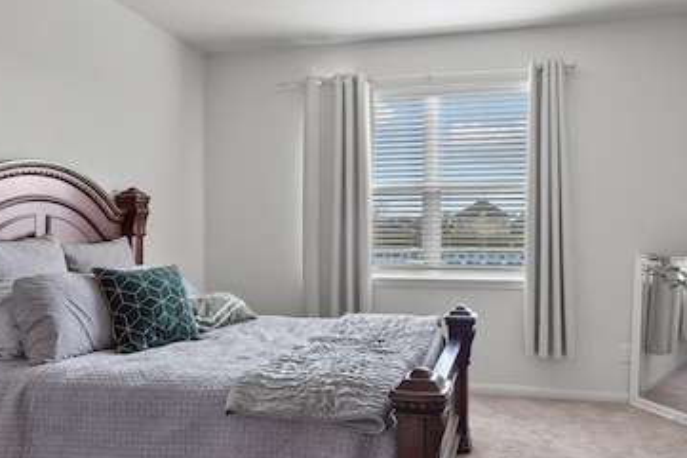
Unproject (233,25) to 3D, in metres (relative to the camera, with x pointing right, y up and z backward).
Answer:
(-0.72, 1.34, -4.17)

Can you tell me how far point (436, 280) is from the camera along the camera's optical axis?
430 cm

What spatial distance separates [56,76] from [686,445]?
149 inches

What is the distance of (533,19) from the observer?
13.1 ft

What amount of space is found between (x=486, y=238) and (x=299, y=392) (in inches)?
109

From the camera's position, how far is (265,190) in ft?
15.4

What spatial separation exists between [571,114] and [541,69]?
0.36m

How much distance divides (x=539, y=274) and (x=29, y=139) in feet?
10.0

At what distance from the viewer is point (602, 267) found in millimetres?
4012

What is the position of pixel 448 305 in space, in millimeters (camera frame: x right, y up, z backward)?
(737, -535, -4286)

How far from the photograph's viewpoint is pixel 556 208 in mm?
3976

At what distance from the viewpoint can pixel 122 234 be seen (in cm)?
373

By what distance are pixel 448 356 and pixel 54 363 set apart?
4.83 feet

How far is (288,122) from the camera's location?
4.64 m

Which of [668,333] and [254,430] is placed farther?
[668,333]

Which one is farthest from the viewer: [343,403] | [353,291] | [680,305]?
[353,291]

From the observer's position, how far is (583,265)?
13.3 ft

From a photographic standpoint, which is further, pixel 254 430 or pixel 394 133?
pixel 394 133

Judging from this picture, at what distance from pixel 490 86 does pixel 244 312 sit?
2.31 m

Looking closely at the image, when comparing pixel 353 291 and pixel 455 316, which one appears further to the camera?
pixel 353 291

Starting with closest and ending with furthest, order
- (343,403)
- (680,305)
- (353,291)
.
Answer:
(343,403)
(680,305)
(353,291)

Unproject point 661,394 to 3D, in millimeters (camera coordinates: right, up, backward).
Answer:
(1950, -1016, -3690)

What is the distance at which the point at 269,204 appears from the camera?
15.3 ft
